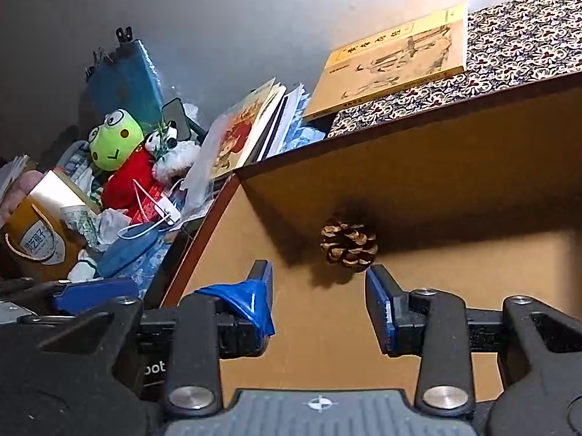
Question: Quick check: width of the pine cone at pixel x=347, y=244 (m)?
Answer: Approximately 0.050 m.

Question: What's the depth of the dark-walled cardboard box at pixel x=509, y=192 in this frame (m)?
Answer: The dark-walled cardboard box at pixel x=509, y=192 sits about 0.312 m away.

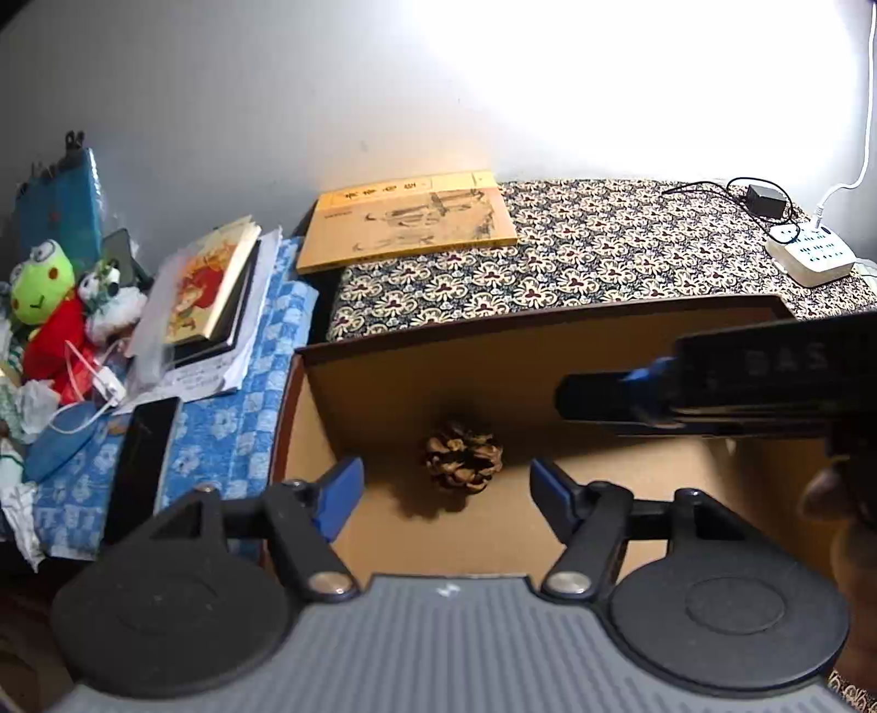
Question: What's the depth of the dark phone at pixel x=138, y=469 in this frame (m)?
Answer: The dark phone at pixel x=138, y=469 sits about 0.291 m away.

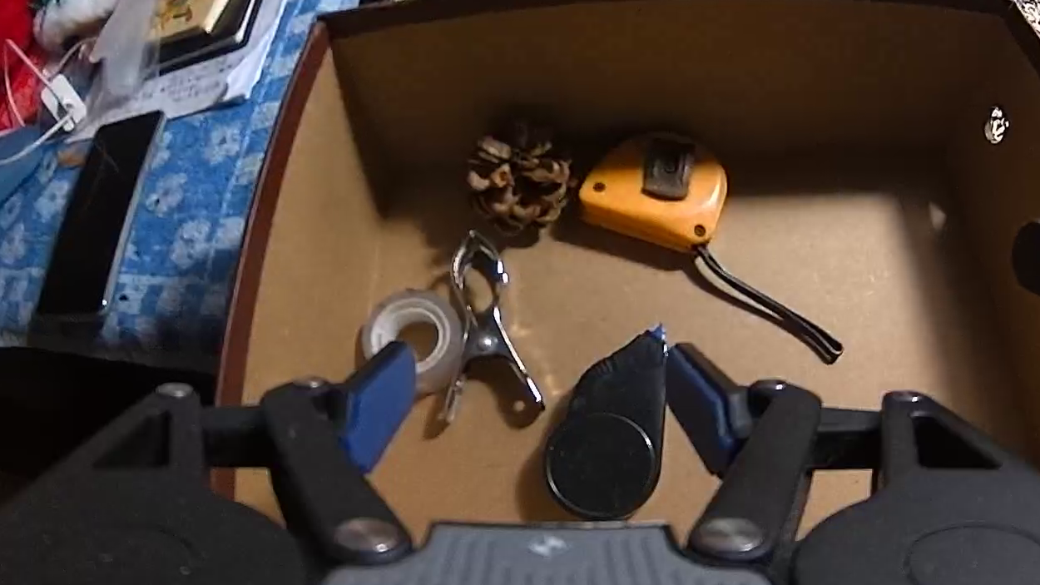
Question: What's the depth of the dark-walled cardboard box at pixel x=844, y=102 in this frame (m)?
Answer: The dark-walled cardboard box at pixel x=844, y=102 sits about 0.276 m away.

